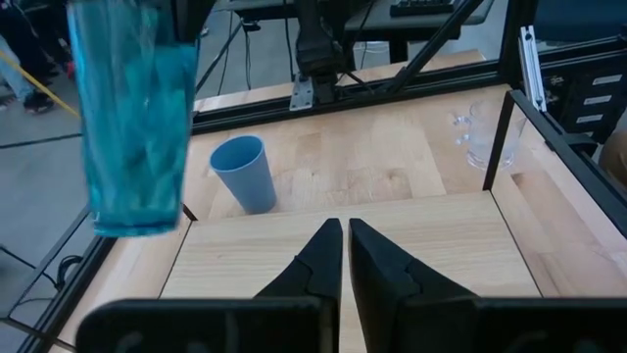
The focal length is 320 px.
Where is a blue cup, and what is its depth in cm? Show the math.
Position in the image: (256, 192)
Endpoints: (224, 181), (268, 170)
Apparent size = √((268 − 224)² + (181 − 170)²) = 45 px
Physical size ≈ 6.5 cm
Depth = focal length × physical size / apparent size = 320 × 6.5 / 45 = 46.2 cm
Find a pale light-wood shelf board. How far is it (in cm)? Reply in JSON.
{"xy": [449, 229], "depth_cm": 35.8}
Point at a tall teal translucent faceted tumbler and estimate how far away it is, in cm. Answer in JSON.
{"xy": [135, 65], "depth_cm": 21.7}
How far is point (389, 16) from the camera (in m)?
0.824
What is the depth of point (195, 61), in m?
0.242
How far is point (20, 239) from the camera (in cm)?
204.2
